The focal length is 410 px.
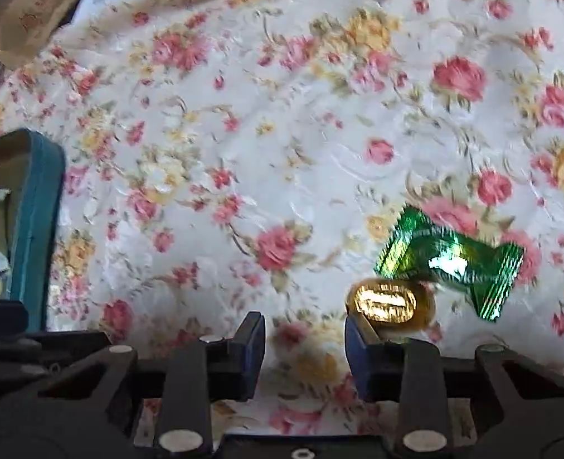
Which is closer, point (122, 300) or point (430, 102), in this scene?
point (430, 102)

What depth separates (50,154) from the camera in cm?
27.4

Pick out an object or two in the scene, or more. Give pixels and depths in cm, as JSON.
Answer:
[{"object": "green-wrapped candy", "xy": [452, 261], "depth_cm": 16.3}, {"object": "gold foil candy", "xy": [387, 303], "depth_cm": 17.0}]

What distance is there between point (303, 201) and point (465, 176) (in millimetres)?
78

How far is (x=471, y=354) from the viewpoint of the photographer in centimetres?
15.9

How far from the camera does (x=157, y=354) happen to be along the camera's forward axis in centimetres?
21.4

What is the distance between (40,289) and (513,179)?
0.977ft

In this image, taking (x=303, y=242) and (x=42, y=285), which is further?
(x=42, y=285)

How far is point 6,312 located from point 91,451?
146 mm

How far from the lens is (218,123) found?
0.24m

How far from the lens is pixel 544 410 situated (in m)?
0.06

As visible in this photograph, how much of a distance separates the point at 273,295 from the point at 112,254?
0.12 meters

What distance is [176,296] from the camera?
22.0 centimetres

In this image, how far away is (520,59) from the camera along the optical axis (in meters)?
0.18

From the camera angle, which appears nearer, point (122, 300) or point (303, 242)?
point (303, 242)

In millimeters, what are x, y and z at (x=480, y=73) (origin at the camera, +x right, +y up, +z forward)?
(98, 78, 180)

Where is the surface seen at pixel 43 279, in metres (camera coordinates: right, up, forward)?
(-0.171, -0.036, 0.261)

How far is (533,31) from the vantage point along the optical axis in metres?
0.17
